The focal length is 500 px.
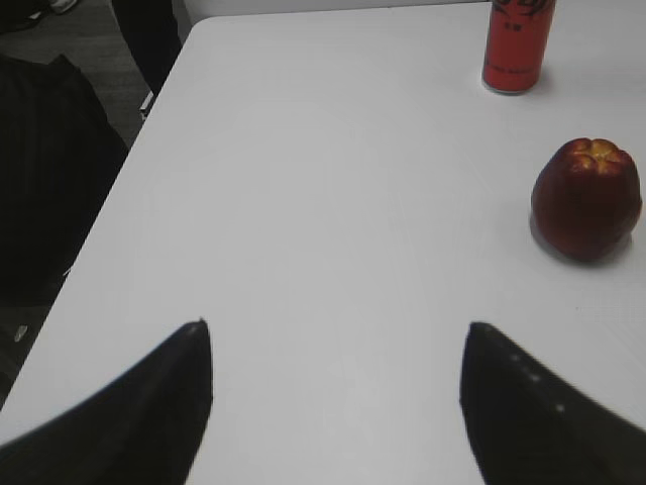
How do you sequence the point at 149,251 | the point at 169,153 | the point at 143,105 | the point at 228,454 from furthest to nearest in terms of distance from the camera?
the point at 143,105, the point at 169,153, the point at 149,251, the point at 228,454

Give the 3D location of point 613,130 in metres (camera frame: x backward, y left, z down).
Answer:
(-0.448, -0.259, -0.085)

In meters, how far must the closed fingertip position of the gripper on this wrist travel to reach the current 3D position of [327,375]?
0.224

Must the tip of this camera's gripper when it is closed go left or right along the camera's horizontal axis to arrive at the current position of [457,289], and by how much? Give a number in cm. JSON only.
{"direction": "right", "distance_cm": 9.6}

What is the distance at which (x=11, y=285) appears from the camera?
948 millimetres

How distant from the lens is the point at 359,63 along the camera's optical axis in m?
0.551

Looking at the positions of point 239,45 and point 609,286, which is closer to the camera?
point 609,286

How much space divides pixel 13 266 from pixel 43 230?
8.5 centimetres

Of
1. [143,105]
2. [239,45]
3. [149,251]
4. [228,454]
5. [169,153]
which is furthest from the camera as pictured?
[143,105]

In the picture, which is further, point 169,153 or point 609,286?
point 169,153

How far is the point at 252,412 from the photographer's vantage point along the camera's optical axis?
325 millimetres

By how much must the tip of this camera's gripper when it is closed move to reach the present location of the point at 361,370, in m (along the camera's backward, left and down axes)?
(-0.214, -0.023, 0.062)

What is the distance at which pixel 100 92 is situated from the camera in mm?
1889

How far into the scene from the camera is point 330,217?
0.417 metres

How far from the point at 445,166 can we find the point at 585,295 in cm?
15.4

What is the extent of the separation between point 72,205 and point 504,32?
31.79 inches

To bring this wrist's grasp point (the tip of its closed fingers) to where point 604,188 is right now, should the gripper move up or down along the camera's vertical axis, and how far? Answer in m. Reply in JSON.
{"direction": "up", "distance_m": 0.059}

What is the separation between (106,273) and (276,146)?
18.9cm

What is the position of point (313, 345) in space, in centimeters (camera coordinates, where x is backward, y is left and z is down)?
(-34.8, 0.7, 8.3)

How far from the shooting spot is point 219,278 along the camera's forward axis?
0.389 m

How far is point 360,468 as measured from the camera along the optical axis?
30.1cm

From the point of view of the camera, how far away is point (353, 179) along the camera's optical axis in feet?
1.443

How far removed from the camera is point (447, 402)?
0.319 meters

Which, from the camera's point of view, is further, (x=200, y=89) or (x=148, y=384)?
(x=200, y=89)

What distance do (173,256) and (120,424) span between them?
0.343 metres

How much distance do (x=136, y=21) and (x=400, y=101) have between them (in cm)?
86.4

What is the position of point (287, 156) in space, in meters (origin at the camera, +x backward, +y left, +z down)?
(-0.468, 0.034, -0.066)
